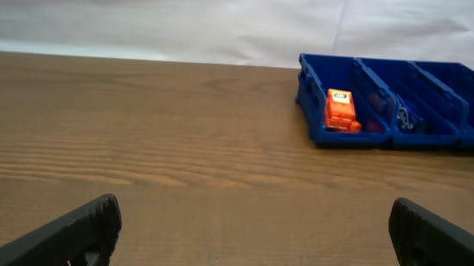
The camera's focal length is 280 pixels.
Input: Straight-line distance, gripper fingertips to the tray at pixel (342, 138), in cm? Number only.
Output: 30.3
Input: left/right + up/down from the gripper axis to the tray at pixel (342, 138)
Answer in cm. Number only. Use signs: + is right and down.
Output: [10.7, 12.5]
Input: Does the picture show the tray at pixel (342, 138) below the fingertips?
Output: no
